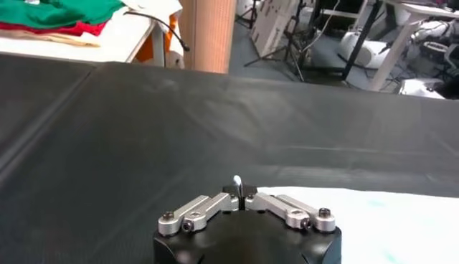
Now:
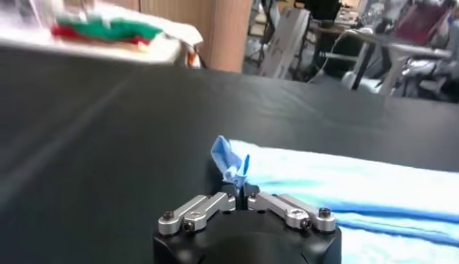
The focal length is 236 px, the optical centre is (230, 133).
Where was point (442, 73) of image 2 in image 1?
[454, 35]
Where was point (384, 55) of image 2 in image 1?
[388, 11]
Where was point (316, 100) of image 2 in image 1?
[334, 121]
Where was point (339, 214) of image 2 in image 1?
out of view
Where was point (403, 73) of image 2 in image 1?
[411, 37]
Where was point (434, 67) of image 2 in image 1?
[446, 28]
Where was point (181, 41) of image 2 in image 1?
[150, 18]
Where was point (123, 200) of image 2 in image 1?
out of view
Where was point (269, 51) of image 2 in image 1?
[262, 10]
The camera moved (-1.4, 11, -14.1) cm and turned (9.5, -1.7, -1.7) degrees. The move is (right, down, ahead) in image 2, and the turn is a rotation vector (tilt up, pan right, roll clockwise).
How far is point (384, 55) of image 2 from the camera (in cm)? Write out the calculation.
Same point in image 1: (388, 11)
Lens distortion: small
With the camera's turn undone = (388, 11) rotated by (-9.5, 1.7, 1.7) degrees = (390, 60)
Shift in x = 390 - 384 = 6 px, too small to triangulate
Depth by eye: about 283.6 cm
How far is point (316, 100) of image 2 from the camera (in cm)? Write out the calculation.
Same point in image 1: (334, 121)
Lens distortion: small
With the camera's turn undone = (334, 121) rotated by (-9.5, 1.7, 1.7) degrees = (343, 164)
Shift in y = 164 - 100 = 64 px
Pixels from centre = 164 - 133 = 31 px
Depth = (focal length * move down - pixels from centre * move ahead) / shift = (236 * 11 - 31 * (-14.1)) / 64 = (2596 - (-437.1)) / 64 = 3033.1 / 64 = 47.4 cm
